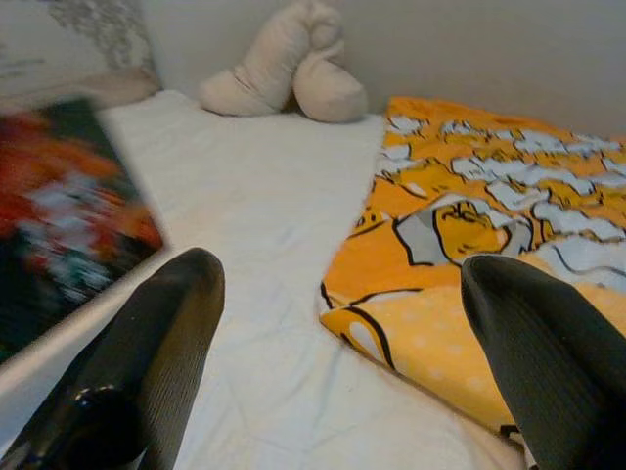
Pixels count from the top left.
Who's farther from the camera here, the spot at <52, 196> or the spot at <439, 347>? The spot at <439, 347>, I'd say.
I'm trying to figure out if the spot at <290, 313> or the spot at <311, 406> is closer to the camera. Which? That's the spot at <311, 406>.
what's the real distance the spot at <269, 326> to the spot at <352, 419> roughly 11.6 centimeters
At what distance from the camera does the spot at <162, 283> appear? I'd estimate 7.7 centimeters.
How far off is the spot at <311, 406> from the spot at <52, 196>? Somewhere around 22.2 centimeters.
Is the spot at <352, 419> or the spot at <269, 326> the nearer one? The spot at <352, 419> is closer.
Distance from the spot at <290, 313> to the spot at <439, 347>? 13.9 centimeters or so.
